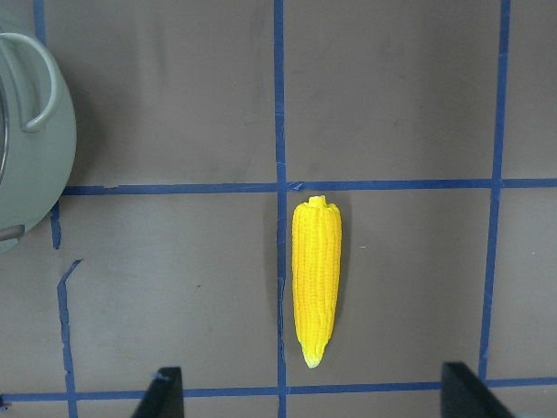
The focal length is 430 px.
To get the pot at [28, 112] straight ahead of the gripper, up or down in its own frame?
up
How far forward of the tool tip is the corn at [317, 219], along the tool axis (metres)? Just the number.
0.270
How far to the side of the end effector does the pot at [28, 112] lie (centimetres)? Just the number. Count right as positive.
-20.9
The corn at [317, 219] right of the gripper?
Yes
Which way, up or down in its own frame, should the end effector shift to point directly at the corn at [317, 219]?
up
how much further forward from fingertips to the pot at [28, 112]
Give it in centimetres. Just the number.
18.4
